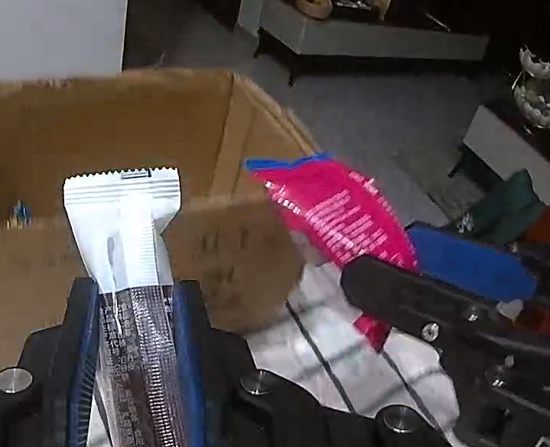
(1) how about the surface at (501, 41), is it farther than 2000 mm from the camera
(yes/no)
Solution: yes
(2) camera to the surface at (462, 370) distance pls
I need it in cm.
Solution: 11.2 cm from the camera.
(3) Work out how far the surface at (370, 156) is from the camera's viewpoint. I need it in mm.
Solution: It's 2100 mm away.
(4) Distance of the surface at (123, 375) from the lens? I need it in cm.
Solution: Around 11.0 cm.
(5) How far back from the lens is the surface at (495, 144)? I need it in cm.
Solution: Somewhere near 188.9 cm.
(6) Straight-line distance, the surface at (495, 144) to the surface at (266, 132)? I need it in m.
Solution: Estimated: 1.851 m.
